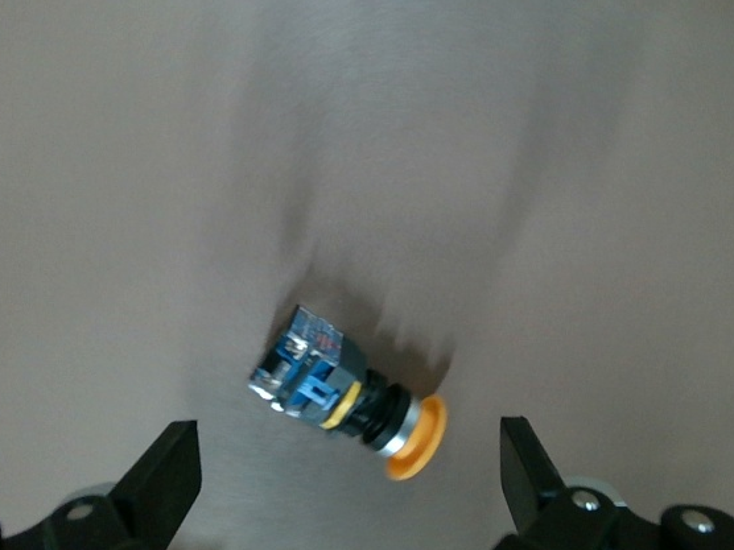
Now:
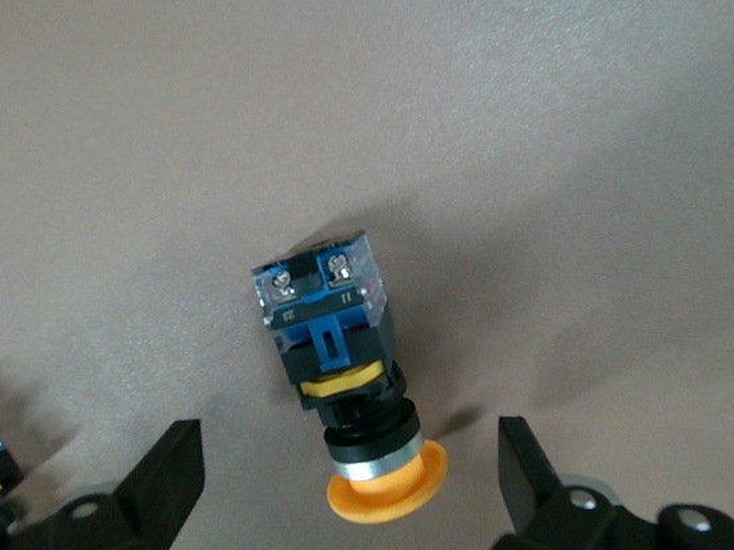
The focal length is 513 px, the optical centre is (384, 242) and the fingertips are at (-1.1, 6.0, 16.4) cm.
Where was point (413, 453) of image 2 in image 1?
[416, 414]
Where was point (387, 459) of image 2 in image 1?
[403, 428]
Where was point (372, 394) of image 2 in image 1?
[364, 402]
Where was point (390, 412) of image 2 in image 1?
[385, 401]
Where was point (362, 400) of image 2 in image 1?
[360, 410]
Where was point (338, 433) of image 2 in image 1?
[368, 432]
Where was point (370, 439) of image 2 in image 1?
[386, 424]
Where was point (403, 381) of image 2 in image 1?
[382, 378]
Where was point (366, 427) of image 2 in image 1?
[380, 418]
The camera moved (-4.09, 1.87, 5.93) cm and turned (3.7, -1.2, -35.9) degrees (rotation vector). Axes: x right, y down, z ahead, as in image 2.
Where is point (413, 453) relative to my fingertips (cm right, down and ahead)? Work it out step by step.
Match in image 1: (416, 414)
Lens distortion: small
With the camera's turn undone = (416, 414) rotated by (-3.7, 1.2, 35.9) degrees = (307, 438)
Shift in x = 307 − 413 = -106 px
Pixels from centre = 307 − 384 = -77 px
Depth = (focal length × move right − pixels from centre × move ahead) ÷ shift = (513 × (-4.09) − (-77) × 5.93) ÷ (-106) = (-2098.17 − (-456.61)) ÷ (-106) = -1641.56 ÷ (-106) = 15.5 cm
Right of the camera = (x − centre x) × depth ÷ focal length = (413 − 384) × 15.5 ÷ 513 = 0.9 cm
Down from the camera = (y − centre y) × depth ÷ focal length = (453 − 242) × 15.5 ÷ 513 = 6.4 cm
From the fingertips = (right, down, depth) − fingertips = (0.9, 6.4, 15.5) − (-1.1, 6.0, 16.4) = (2.0, 0.4, -0.9) cm
Is that point where the fingertips would close? yes
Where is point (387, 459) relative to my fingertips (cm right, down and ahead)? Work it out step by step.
Match in image 1: (403, 428)
Lens distortion: small
With the camera's turn undone = (403, 428) rotated by (-3.7, 1.2, 35.9) degrees = (288, 442)
Shift in x = 288 − 387 = -99 px
Pixels from centre = 288 − 384 = -96 px
Depth = (focal length × move right − pixels from centre × move ahead) ÷ shift = (513 × (-4.09) − (-96) × 5.93) ÷ (-99) = (-2098.17 − (-569.28)) ÷ (-99) = -1528.89 ÷ (-99) = 15.4 cm
Right of the camera = (x − centre x) × depth ÷ focal length = (387 − 384) × 15.4 ÷ 513 = 0.1 cm
Down from the camera = (y − centre y) × depth ÷ focal length = (459 − 242) × 15.4 ÷ 513 = 6.5 cm
From the fingertips = (right, down, depth) − fingertips = (0.1, 6.5, 15.4) − (-1.1, 6.0, 16.4) = (1.2, 0.5, -1.0) cm
Is that point where the fingertips would close? yes
